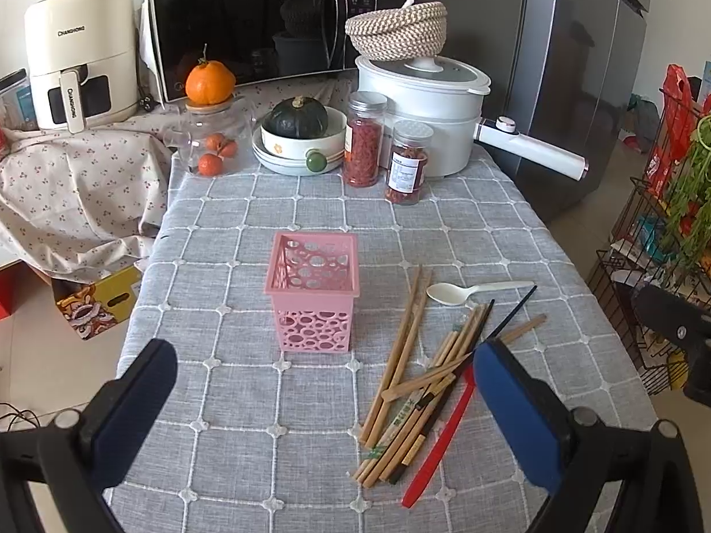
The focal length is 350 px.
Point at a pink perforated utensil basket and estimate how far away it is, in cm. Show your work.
Location: (312, 276)
Endpoints: (310, 351), (313, 232)
Size in pixels = √((313 - 310)² + (351 - 232)²) = 119 px
Physical size ≈ 11.7 cm
Depth = focal length × physical size / size in pixels = 350 × 11.7 / 119 = 34.4 cm
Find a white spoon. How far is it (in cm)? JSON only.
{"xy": [449, 294], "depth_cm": 38.9}
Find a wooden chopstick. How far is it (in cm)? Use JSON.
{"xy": [414, 289], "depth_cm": 40.1}
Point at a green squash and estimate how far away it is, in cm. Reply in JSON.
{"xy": [299, 118], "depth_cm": 54.5}
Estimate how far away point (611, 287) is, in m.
0.530
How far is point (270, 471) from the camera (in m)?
0.250
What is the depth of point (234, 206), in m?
0.519
